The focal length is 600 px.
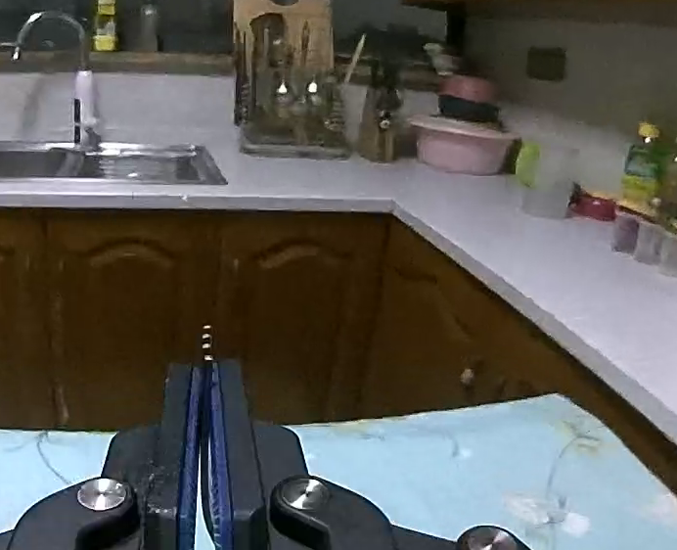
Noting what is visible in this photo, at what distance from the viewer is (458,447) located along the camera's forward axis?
56.6 cm

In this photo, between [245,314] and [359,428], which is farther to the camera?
[245,314]

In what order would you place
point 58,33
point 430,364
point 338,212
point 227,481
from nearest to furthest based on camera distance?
1. point 227,481
2. point 430,364
3. point 338,212
4. point 58,33

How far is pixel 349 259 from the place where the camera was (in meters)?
1.303

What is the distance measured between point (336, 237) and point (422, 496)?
2.711ft

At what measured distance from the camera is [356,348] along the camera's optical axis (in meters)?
1.396

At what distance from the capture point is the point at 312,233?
4.108ft

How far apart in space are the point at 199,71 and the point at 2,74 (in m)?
0.554

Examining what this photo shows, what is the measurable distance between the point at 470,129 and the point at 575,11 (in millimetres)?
439

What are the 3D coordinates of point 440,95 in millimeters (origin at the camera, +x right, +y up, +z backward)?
(305, 498, -1656)

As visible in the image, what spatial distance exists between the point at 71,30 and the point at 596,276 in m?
1.441

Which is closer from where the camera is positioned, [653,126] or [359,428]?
[359,428]

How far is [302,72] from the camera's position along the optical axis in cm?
148.1

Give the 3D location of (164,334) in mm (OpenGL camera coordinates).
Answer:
(-361, -127, -1231)

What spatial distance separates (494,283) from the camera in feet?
2.976

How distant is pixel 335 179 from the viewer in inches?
54.91

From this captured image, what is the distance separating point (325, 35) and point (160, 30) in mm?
496

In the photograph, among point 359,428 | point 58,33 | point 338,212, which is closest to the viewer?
point 359,428

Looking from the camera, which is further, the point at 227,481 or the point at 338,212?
the point at 338,212

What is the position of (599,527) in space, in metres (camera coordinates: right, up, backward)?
(0.243, -0.222, -0.472)

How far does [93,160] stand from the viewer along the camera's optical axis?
1376 mm

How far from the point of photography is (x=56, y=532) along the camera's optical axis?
0.068m

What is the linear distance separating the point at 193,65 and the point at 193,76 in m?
0.033
